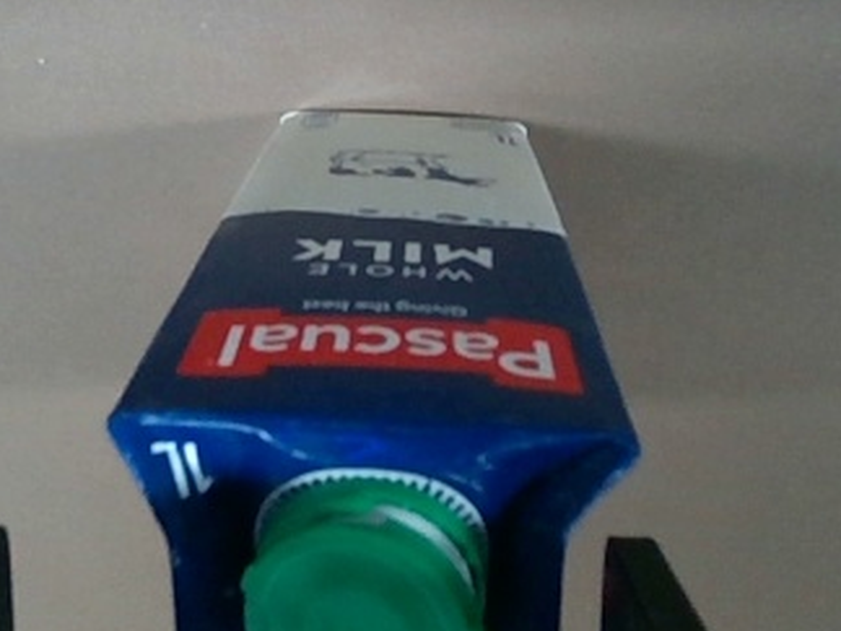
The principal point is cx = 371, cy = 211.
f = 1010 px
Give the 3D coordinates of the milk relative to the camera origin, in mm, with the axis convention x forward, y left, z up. (132, -1, -29)
